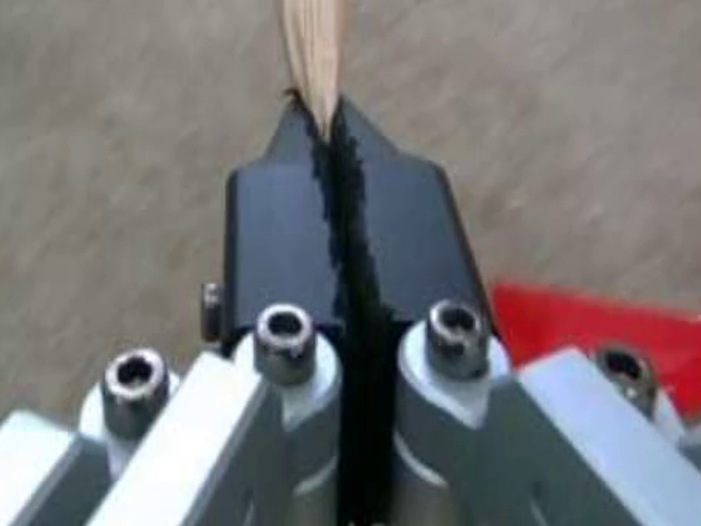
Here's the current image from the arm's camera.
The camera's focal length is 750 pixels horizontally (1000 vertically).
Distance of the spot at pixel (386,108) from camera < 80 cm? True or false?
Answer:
true
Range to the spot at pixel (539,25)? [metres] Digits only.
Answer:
0.409
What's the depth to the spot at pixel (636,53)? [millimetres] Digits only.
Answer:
412
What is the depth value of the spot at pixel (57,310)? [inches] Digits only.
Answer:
9.7
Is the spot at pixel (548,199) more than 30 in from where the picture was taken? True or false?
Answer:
false
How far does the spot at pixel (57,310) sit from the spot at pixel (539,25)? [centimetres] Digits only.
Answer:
27.8
